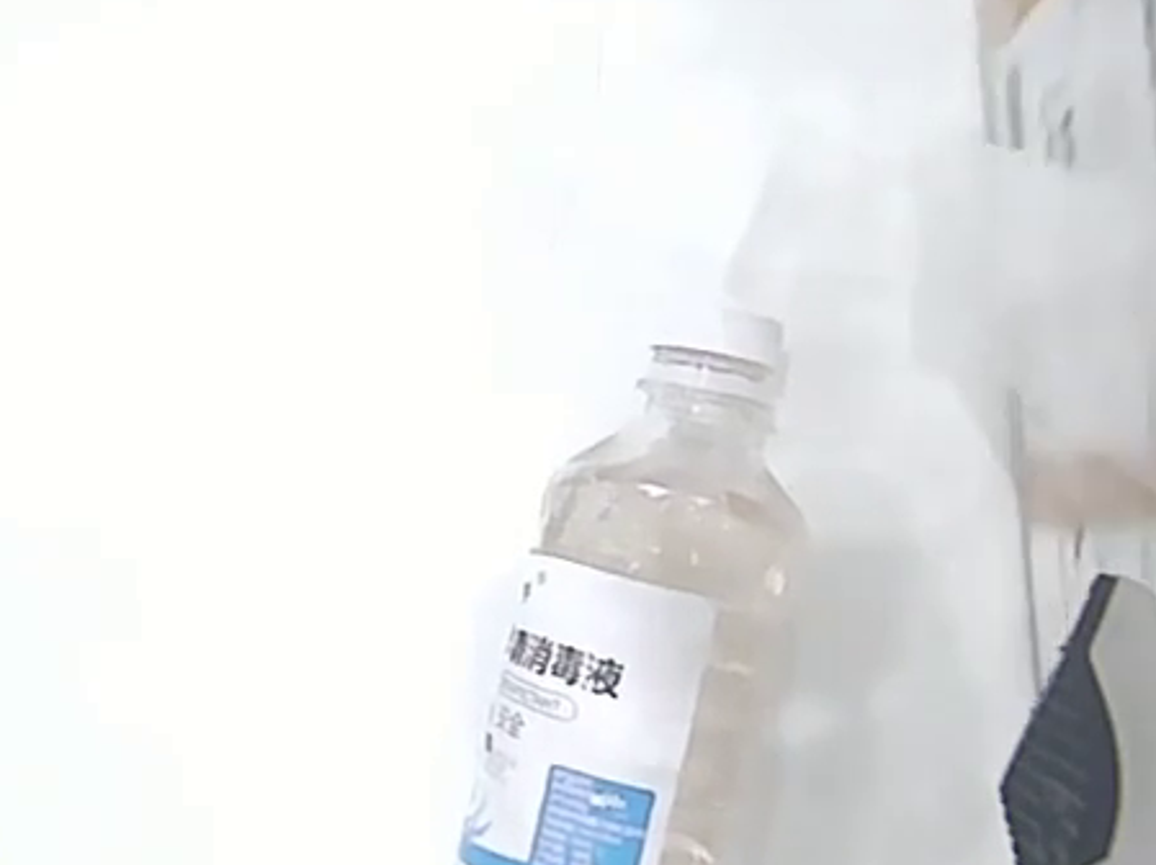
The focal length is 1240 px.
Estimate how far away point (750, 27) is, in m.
0.330
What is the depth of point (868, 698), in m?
0.327
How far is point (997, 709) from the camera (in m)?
0.323
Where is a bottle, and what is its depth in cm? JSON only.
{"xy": [644, 655], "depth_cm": 26.4}
